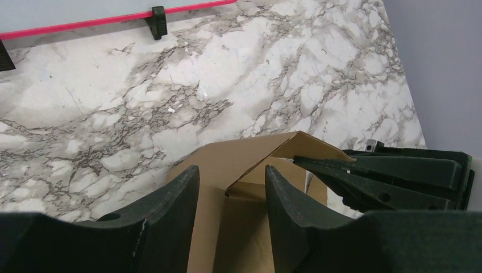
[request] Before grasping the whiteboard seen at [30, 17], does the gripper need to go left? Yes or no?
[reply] yes
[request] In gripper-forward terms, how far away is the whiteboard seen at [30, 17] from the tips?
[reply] around 14.0 cm
